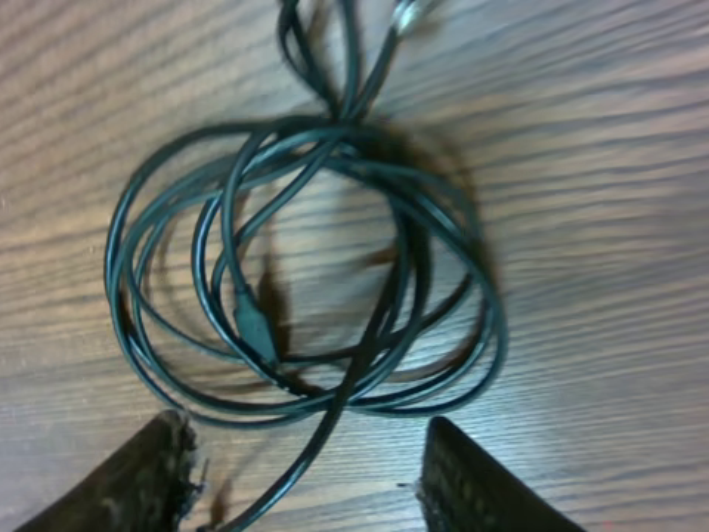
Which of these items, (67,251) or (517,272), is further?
(67,251)

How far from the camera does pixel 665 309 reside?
18.6cm

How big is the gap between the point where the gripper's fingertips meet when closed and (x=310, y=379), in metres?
0.126

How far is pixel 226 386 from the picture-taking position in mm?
227

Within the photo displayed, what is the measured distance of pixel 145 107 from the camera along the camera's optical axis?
183 millimetres

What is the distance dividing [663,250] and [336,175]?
0.395 ft

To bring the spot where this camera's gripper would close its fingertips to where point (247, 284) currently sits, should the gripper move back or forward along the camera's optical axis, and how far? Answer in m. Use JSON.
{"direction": "forward", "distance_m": 0.091}

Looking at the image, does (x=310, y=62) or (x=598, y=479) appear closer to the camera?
(x=310, y=62)

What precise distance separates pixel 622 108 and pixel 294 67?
111 mm

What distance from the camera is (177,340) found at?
222 millimetres

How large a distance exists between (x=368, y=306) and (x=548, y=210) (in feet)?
0.254

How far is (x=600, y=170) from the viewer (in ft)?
0.562

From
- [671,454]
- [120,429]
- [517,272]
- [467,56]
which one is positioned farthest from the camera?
[120,429]

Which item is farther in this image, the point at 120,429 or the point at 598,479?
the point at 120,429

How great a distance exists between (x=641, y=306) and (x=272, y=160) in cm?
14.8

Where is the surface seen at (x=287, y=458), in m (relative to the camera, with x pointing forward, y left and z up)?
(0.239, 0.034, -0.097)

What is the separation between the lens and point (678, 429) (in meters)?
0.204

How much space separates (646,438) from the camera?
0.207 meters

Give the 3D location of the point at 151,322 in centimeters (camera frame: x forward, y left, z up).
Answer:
(22.0, 9.6, -2.7)

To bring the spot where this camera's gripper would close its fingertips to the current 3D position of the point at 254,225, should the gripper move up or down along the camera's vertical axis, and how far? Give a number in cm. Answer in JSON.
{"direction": "up", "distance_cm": 5.0}

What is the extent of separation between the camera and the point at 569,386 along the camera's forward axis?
0.667 ft

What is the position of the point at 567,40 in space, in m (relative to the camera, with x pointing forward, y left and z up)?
(0.158, -0.068, 0.072)

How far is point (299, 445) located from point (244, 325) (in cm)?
7.6

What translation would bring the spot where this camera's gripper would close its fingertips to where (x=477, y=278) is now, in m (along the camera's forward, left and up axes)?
(0.089, -0.054, 0.030)

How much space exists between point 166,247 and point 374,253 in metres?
0.091

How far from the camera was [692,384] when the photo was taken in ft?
0.643

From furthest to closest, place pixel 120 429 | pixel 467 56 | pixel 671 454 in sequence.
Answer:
pixel 120 429 > pixel 671 454 > pixel 467 56
